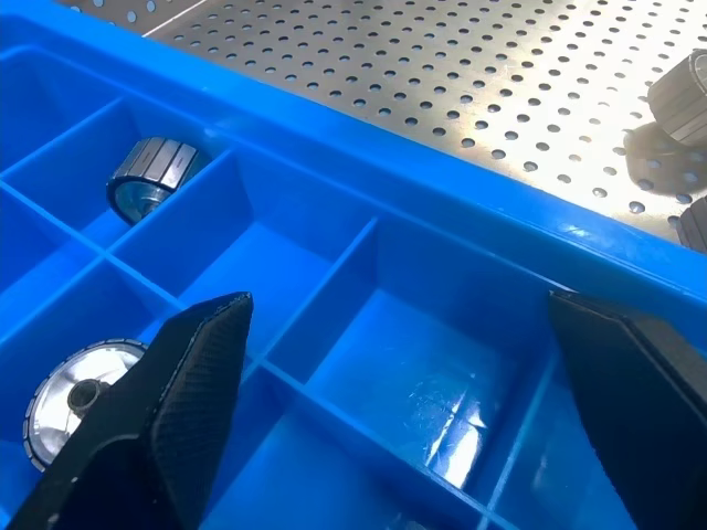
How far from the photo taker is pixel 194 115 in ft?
0.455

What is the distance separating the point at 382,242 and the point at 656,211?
0.414ft

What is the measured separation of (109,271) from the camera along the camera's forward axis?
122mm

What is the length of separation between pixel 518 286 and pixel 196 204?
100mm

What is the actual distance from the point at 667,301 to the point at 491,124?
14.4 cm

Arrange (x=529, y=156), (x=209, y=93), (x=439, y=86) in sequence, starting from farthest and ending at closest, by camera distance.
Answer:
(x=439, y=86)
(x=529, y=156)
(x=209, y=93)

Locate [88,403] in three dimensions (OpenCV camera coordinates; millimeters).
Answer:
(-65, 33, 104)

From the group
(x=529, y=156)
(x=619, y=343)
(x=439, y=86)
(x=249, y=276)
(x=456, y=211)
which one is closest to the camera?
(x=619, y=343)

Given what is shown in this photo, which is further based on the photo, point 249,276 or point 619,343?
point 249,276

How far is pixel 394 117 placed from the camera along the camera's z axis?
213 mm

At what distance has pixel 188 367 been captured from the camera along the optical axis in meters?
0.069

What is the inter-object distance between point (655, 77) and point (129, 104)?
0.838 feet

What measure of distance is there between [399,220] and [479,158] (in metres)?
0.097

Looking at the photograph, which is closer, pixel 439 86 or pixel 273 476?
pixel 273 476

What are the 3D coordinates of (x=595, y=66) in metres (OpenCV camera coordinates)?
(0.131, -0.110, 0.235)

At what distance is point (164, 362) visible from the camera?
68 mm

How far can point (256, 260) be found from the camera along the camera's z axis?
0.160 m

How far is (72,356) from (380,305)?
0.090 metres

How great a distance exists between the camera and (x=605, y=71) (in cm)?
23.3

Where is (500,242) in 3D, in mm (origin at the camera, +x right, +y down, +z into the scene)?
(35, -6, 103)

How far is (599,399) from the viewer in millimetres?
79

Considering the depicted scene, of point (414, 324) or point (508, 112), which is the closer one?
point (414, 324)

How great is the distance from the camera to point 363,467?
0.119 metres
